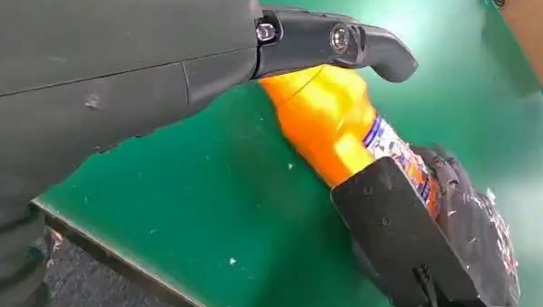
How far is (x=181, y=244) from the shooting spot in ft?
0.845

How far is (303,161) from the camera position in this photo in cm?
34.0

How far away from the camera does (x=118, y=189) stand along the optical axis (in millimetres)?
246

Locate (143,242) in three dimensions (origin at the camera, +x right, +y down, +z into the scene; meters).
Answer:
(-0.077, 0.054, 0.245)

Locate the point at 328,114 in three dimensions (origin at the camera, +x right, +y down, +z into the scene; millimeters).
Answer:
(42, -28, 285)

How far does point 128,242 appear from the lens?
9.43 inches

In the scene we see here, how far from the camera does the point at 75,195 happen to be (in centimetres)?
23.2

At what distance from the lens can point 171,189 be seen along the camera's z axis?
0.869 feet

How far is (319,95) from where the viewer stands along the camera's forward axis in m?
0.286

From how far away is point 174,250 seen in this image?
0.833 ft

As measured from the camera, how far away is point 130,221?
24.4 cm

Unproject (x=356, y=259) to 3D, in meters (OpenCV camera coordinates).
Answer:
(0.077, 0.094, 0.341)
